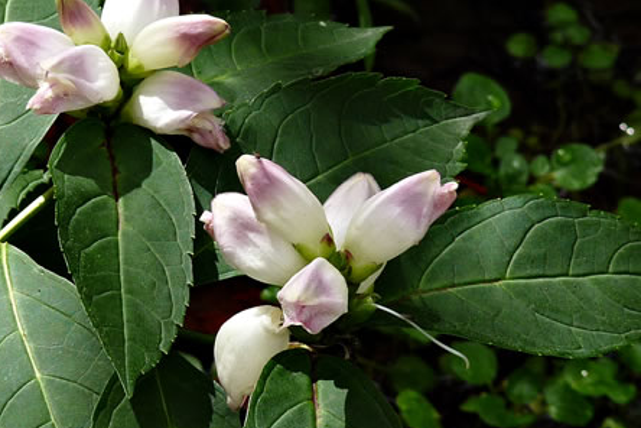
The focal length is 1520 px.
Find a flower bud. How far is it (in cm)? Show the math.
Position in the image: (394, 220)
Endpoints: (350, 260), (455, 182)
Size in pixels = √((455 − 350)² + (260 − 182)²) = 131 px
Actual size ≈ 3.1 cm
Distance = focal length × actual size / size in pixels = 1520 × 3.1 / 131 = 36.0 cm
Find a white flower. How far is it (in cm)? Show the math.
Position in the image: (247, 350)
Endpoints: (227, 402), (269, 305)
Size in pixels = √((269 − 227)² + (402 − 305)²) = 106 px
Actual size ≈ 2.6 cm
Distance = focal length × actual size / size in pixels = 1520 × 2.6 / 106 = 37.3 cm
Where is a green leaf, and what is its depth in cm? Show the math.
Position in the image: (124, 237)
Endpoints: (96, 119), (147, 367)
Size in pixels = √((147 − 96)² + (367 − 119)²) = 253 px
Actual size ≈ 6.2 cm
Distance = focal length × actual size / size in pixels = 1520 × 6.2 / 253 = 37.2 cm
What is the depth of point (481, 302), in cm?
37.8
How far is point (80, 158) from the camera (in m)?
0.382
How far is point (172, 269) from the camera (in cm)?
36.7
